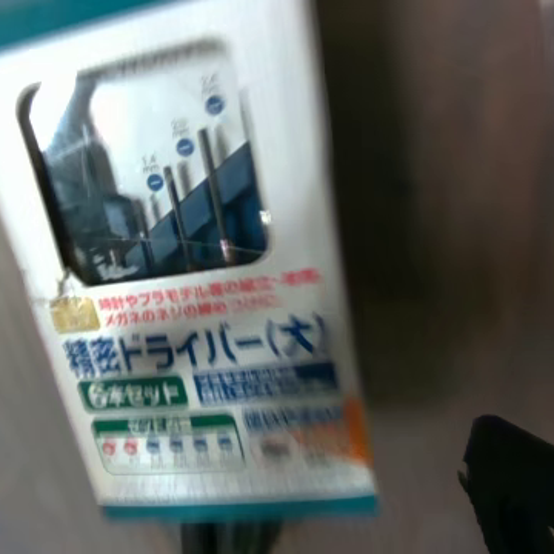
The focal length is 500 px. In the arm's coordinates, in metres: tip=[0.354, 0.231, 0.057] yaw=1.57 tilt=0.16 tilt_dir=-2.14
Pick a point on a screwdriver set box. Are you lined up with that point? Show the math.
Screwdriver set box: at (139, 106)
Where the gripper would land: (234, 392)
Offset right in the image ≈ -0.021 m
Offset up in the image ≈ 0.063 m
Image right, in the arm's axes = (cos(yaw), sin(yaw)) = (cos(1.57), sin(1.57)) = (0.001, 1.000)
Image up, in the arm's axes = (-sin(yaw), cos(yaw)) = (-1.000, 0.001)
Move = offset right * image right + offset up * image up = -0.021 * (0.001, 1.000) + 0.063 * (-1.000, 0.001) = (-0.063, -0.021) m
Goal = tip + move = (0.354, 0.231) + (-0.063, -0.021) = (0.291, 0.210) m
Length of the move = sqrt((-0.063)^2 + (-0.021)^2) = 0.066 m
Lined up (within 0.02 m)? 0.066 >= 0.02, so no
